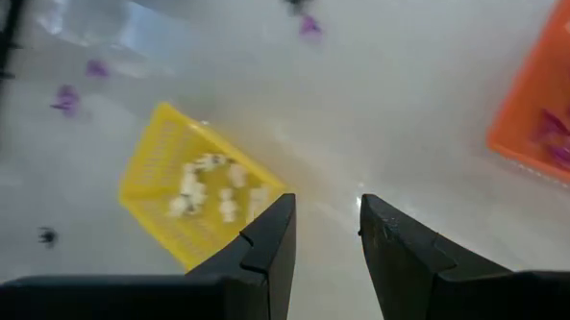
| lateral and vertical fingertip move to the orange basket @ (567, 102) (m; positive means left and up) | -0.176, 0.016 |
| the orange basket @ (567, 102) approach-axis distance ahead of gripper (m) | 0.126 |
